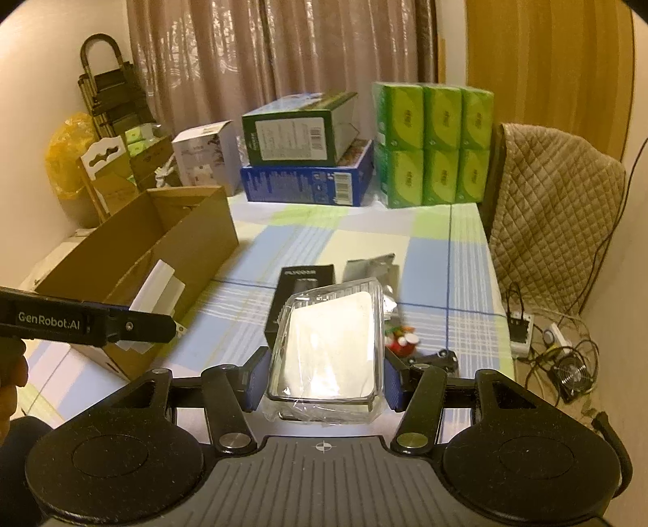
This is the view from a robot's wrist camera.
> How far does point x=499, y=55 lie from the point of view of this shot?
about 46.0 cm
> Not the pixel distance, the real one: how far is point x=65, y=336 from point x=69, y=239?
about 189.4 cm
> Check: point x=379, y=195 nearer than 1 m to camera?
yes
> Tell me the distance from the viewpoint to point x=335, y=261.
about 51.4 cm
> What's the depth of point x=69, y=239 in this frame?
about 133.7 cm
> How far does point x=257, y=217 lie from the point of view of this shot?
about 65.5 cm
